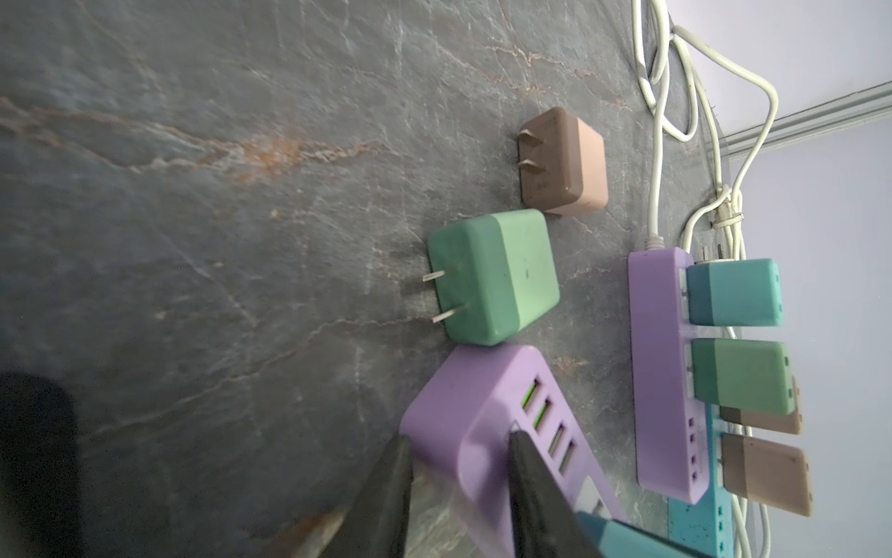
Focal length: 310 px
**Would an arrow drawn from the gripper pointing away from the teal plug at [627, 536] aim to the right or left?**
left

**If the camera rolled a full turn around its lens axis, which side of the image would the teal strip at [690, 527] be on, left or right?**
right

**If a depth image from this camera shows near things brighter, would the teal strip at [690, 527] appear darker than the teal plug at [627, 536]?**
yes

